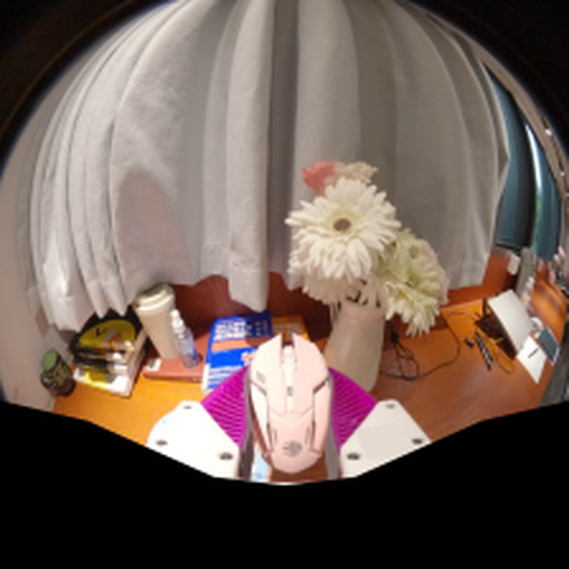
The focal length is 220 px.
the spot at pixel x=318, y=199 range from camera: 23.8 cm
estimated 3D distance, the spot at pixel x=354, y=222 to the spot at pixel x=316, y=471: 35.9 cm
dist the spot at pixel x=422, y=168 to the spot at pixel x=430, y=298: 28.9 cm
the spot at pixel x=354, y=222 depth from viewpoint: 21.2 cm
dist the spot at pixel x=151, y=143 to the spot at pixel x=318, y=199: 25.7 cm
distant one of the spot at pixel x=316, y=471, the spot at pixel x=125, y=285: the spot at pixel x=125, y=285
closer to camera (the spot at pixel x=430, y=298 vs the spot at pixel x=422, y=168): the spot at pixel x=430, y=298
